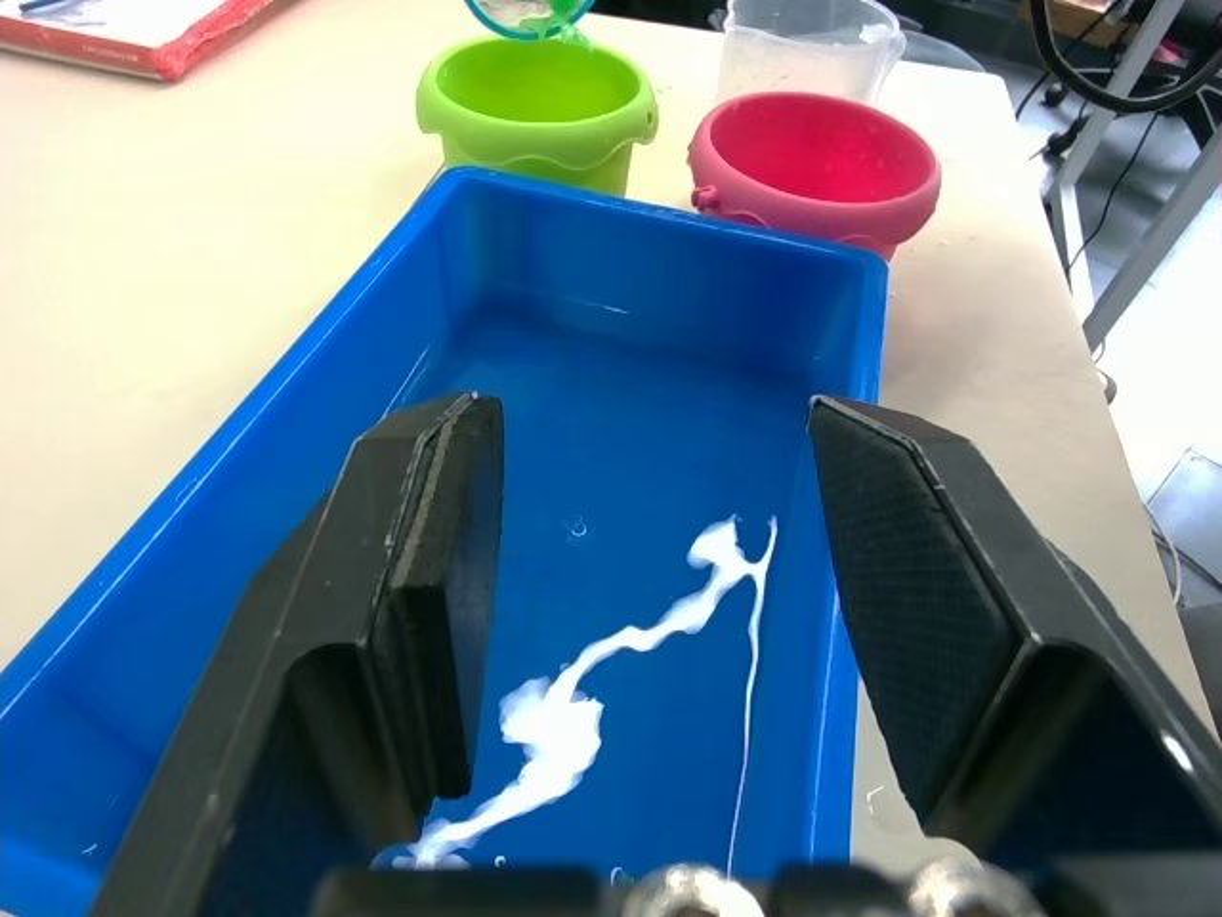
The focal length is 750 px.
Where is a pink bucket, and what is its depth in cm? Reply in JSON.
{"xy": [804, 163], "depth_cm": 38.7}
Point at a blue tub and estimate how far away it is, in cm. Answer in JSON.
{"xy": [655, 344], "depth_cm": 33.6}
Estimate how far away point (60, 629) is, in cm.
17.3
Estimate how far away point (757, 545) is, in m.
0.27
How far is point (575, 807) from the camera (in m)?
0.21
